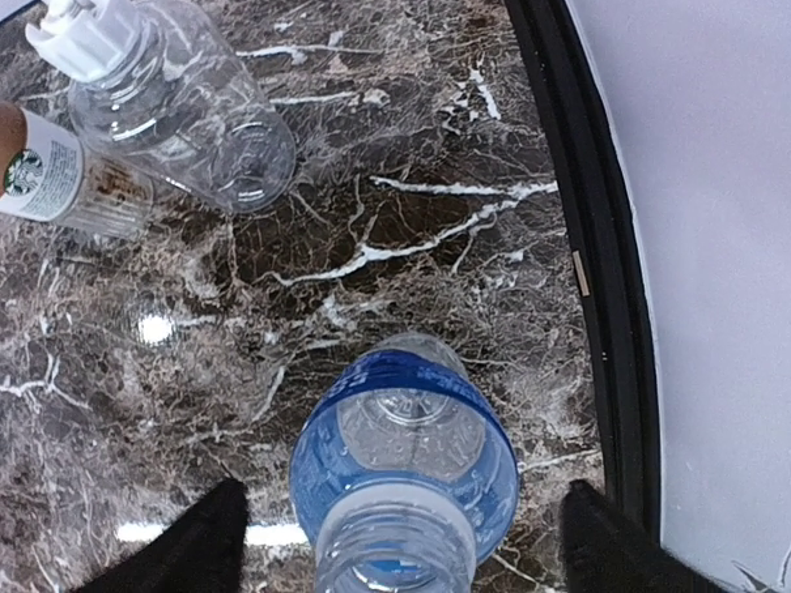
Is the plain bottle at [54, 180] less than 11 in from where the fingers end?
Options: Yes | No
Yes

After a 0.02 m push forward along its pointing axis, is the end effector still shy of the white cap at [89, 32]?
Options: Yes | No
Yes

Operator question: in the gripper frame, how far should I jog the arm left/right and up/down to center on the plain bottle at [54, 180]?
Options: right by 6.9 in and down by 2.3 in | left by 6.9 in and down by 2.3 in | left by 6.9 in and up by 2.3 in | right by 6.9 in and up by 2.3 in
left by 6.9 in and up by 2.3 in

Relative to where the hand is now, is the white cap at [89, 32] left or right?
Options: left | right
left

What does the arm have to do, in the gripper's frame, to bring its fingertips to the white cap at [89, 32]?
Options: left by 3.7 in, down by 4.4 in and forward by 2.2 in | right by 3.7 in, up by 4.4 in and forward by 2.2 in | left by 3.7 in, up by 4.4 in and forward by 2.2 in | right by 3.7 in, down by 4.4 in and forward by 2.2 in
left by 3.7 in, up by 4.4 in and forward by 2.2 in

